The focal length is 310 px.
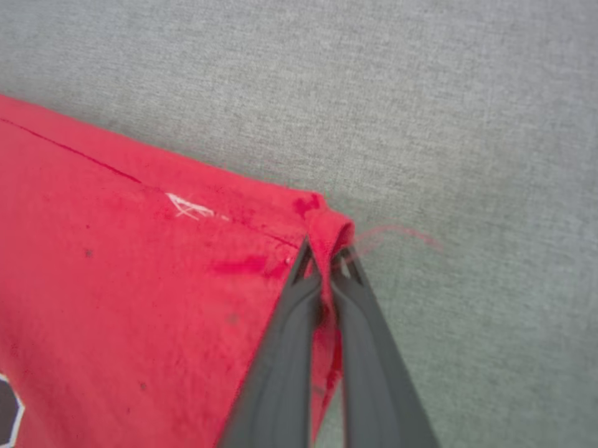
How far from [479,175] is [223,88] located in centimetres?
12.5

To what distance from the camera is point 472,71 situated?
5.01 inches

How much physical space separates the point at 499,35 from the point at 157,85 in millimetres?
167

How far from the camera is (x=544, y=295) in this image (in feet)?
0.36

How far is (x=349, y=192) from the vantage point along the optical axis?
0.13 metres

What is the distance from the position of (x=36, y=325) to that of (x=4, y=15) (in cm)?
19.7

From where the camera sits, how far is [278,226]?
127mm

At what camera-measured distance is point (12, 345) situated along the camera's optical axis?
15.5 centimetres

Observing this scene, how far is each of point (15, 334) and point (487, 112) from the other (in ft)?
0.81

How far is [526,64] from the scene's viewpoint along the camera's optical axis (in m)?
0.12

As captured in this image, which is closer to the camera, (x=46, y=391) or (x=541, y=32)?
(x=541, y=32)

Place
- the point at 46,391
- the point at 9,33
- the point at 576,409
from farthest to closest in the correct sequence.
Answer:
the point at 9,33, the point at 46,391, the point at 576,409

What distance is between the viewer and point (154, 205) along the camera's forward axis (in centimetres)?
14.5

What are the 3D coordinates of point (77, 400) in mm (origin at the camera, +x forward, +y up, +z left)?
(143, -81, 102)

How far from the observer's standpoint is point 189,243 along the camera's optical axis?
5.45 inches

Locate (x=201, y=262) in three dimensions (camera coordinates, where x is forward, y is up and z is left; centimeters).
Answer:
(13.6, -1.7, 4.2)

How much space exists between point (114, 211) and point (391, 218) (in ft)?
0.42

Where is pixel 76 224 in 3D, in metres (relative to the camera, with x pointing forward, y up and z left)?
(0.153, 0.000, 0.108)

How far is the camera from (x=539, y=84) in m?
0.12

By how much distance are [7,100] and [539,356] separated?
0.960 ft

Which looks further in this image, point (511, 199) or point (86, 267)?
point (86, 267)

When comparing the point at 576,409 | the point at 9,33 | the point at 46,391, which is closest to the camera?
the point at 576,409

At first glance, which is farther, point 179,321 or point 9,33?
point 9,33
